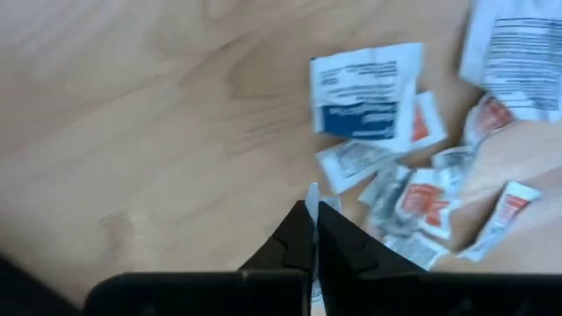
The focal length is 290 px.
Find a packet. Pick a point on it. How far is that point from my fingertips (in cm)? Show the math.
Where the fingertips would meet: at (309, 210), depth ≈ 11.0 cm
Packet: at (518, 196), depth ≈ 16.8 cm
Ahead = object depth - fingertip depth = 16.8 - 11.0 = 5.8 cm
Right of the fingertips ≈ 13.1 cm
Down from the fingertips ≈ 0.2 cm
Total distance = √(ahead² + right² + down²) = √(5.8² + 13.1² + 0.2²) = 14.3 cm
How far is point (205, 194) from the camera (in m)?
0.14
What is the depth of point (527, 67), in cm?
11.6
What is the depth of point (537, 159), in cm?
15.8
